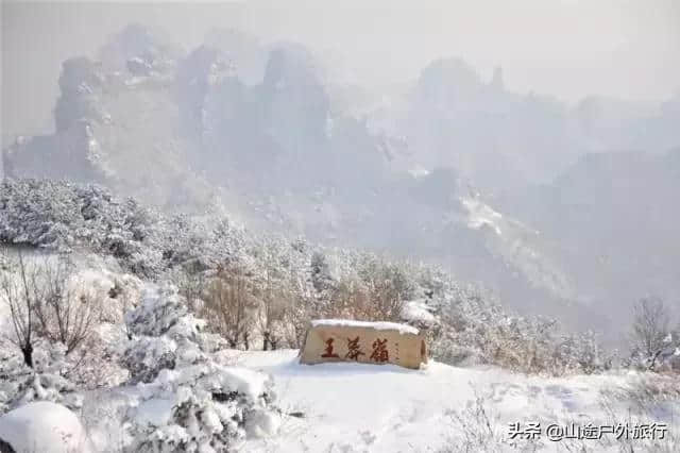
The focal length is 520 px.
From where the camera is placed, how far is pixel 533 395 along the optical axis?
7.91 metres

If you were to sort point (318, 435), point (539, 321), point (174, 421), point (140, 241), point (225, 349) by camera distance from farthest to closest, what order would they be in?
1. point (539, 321)
2. point (140, 241)
3. point (225, 349)
4. point (318, 435)
5. point (174, 421)

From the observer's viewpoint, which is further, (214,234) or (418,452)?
(214,234)

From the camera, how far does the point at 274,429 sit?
6340 millimetres

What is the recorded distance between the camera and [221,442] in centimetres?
566

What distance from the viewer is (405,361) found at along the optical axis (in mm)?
10039

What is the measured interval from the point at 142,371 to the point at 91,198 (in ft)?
62.6

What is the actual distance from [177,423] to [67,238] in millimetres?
16856

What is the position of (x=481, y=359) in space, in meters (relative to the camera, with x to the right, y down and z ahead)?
(4.34, 4.08, 16.03)

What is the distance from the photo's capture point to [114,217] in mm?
23594

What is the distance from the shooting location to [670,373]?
8.71 m

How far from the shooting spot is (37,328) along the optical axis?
32.3ft

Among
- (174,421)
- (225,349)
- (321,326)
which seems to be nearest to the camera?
(174,421)

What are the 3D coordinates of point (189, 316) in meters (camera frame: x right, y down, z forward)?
(-2.28, 1.36, 7.93)

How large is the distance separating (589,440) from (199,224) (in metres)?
38.0

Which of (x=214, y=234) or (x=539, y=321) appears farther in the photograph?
(x=539, y=321)

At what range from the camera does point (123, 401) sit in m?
6.76

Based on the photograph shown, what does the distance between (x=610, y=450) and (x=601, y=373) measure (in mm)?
6644

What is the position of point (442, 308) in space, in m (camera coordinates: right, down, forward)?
(6.65, 5.34, 33.97)

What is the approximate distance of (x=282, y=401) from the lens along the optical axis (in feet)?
25.7

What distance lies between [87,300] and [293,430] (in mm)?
8135

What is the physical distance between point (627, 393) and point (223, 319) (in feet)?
35.5

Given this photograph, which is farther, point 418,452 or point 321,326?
point 321,326
